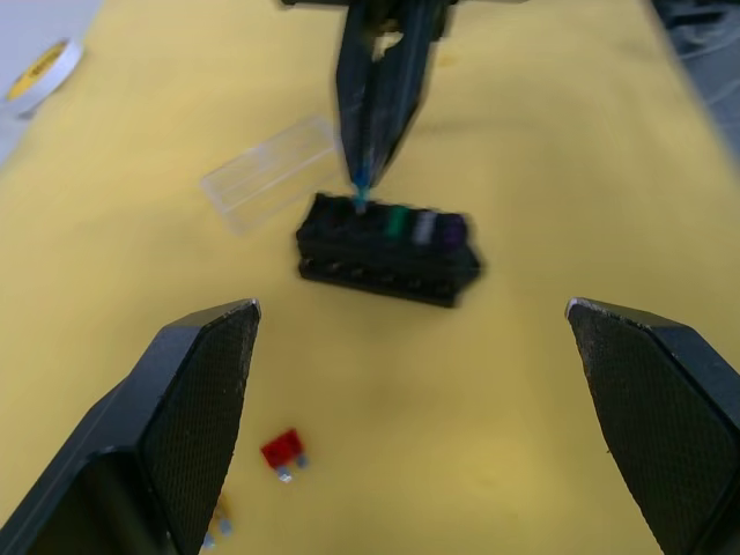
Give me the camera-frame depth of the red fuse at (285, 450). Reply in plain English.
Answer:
The red fuse at (285, 450) is at a depth of 0.214 metres.
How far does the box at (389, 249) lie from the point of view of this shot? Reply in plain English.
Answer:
The camera is separated from the box at (389, 249) by 0.225 metres.
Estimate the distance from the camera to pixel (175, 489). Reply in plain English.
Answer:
In camera coordinates, pixel (175, 489) has a depth of 0.063 metres.
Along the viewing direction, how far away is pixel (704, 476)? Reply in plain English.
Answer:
From the lens, pixel (704, 476) is about 0.061 metres away.
